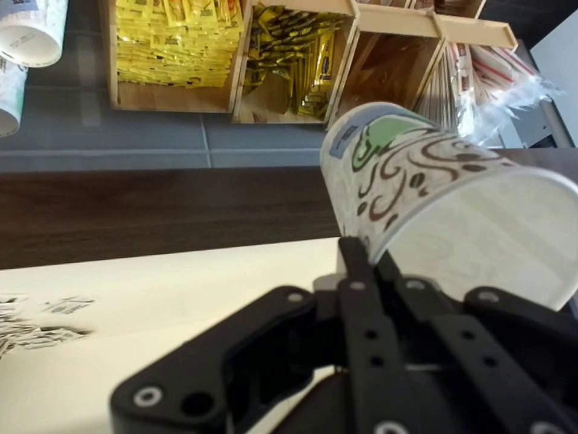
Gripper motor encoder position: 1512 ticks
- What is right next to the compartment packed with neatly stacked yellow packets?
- Another compartment of yellow packets
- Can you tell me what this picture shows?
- A black gripper holds a tilted paper cup with a brown swirl pattern near a wooden organizer filled with small packets.
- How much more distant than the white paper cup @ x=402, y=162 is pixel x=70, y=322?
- The front-to-back separation from the white paper cup @ x=402, y=162 back to pixel x=70, y=322 is 8 inches.
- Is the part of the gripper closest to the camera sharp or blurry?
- Somewhat blurry
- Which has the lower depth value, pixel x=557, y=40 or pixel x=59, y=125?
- Out of pixel x=557, y=40 and pixel x=59, y=125, closest to the camera is pixel x=59, y=125.
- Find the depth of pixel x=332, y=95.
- The camera depth at pixel x=332, y=95 is 27 inches.
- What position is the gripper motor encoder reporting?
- The gripper motor encoder reports a position of 1512 ticks.
